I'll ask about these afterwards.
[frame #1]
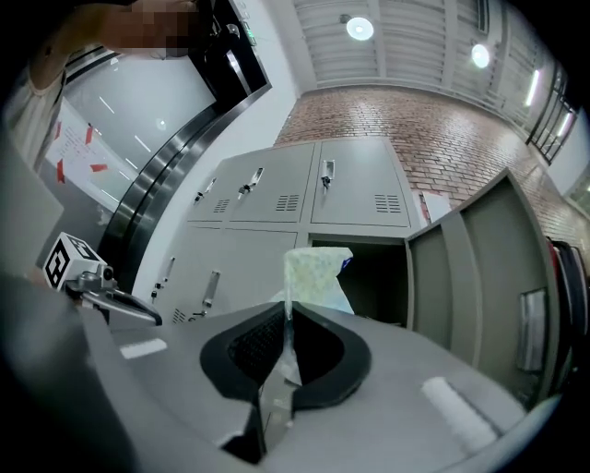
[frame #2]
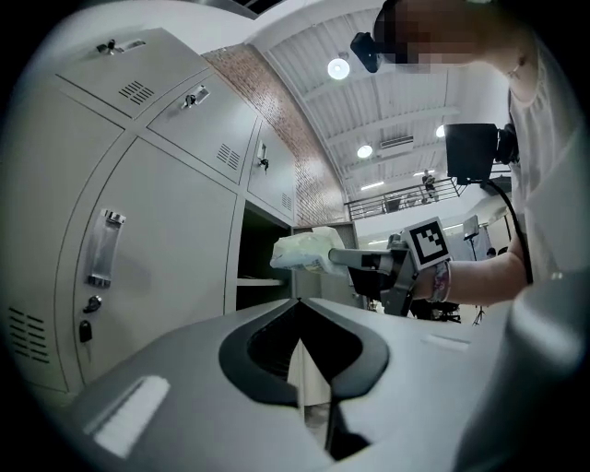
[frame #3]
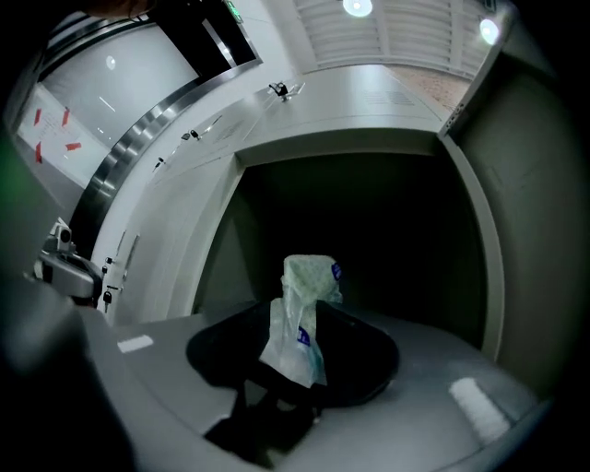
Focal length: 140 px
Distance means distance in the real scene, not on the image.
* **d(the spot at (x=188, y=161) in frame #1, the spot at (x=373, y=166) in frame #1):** 81.5 cm
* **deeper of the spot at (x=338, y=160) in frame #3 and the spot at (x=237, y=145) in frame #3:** the spot at (x=237, y=145) in frame #3
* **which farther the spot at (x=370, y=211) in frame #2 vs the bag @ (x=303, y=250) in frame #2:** the spot at (x=370, y=211) in frame #2
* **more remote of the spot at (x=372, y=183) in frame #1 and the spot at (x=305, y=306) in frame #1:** the spot at (x=372, y=183) in frame #1
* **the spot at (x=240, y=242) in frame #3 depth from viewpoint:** 20.1 cm
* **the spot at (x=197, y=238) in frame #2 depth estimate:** 22.9 cm
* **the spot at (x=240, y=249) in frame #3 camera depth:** 20.1 cm
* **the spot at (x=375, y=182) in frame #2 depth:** 549.3 cm
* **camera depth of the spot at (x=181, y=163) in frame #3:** 27.2 cm
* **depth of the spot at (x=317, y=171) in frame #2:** 275.6 cm
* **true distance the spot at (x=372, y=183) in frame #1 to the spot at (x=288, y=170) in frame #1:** 30.0 cm
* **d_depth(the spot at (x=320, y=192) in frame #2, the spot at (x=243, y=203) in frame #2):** 229.3 cm
